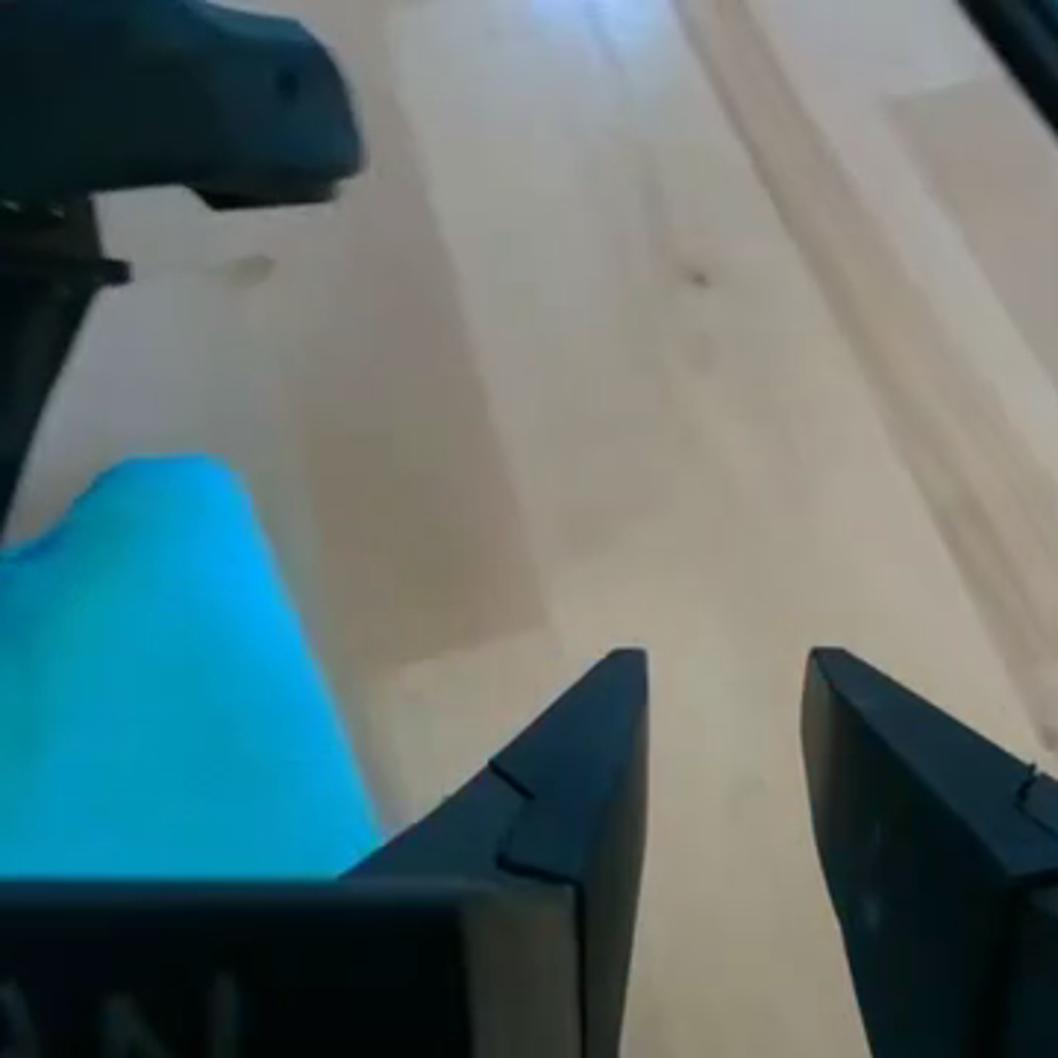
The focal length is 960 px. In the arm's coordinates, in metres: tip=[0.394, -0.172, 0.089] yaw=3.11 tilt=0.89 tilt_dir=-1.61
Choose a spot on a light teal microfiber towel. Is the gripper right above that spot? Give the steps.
Light teal microfiber towel: pixel (110, 739)
Spot straight below the gripper: (684, 875)
Error right in the picture ~ -0.110 m
Error up in the picture ~ 0.020 m
Picture right, in the arm's axes = (cos(yaw), sin(yaw)) = (cos(3.11), sin(3.11)) = (-1.000, 0.032)
Picture up, in the arm's axes = (-sin(yaw), cos(yaw)) = (-0.032, -1.000)
Move = error right * picture right + error up * picture up = -0.110 * (-1.000, 0.032) + 0.020 * (-0.032, -1.000) = (0.109, -0.024) m
Target = tip + move = (0.394, -0.172) + (0.109, -0.024) = (0.503, -0.196) m
Length of the move = sqrt(0.109**2 + (-0.024)**2) = 0.112 m
Lined up (within 0.02 m)? 0.112 >= 0.02, so no
